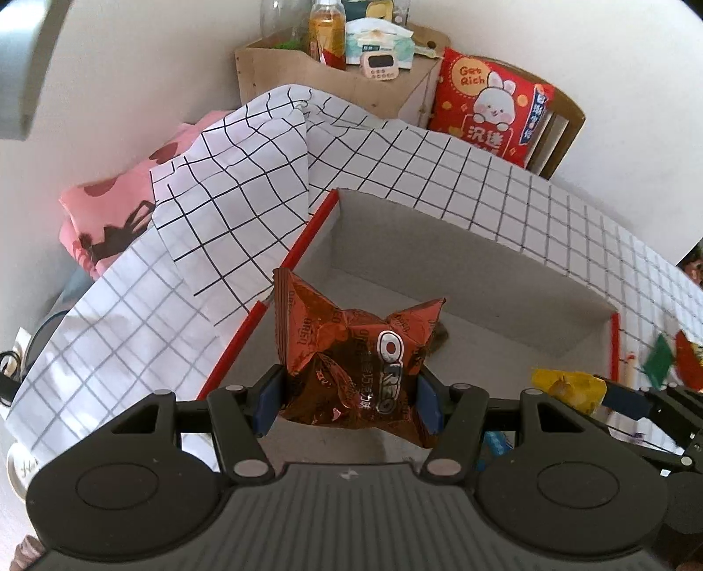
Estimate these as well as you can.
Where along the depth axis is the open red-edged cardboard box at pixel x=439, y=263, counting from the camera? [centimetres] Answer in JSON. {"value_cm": 27.8}
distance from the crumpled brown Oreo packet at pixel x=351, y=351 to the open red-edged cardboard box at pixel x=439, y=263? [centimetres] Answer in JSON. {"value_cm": 18.5}
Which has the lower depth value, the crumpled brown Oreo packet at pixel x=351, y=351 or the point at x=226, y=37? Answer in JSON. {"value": "crumpled brown Oreo packet at pixel x=351, y=351"}
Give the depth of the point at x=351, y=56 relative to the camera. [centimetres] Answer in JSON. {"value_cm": 53.6}
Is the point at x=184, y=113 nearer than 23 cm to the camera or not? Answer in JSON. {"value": false}
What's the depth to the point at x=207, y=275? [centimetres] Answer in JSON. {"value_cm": 32.5}
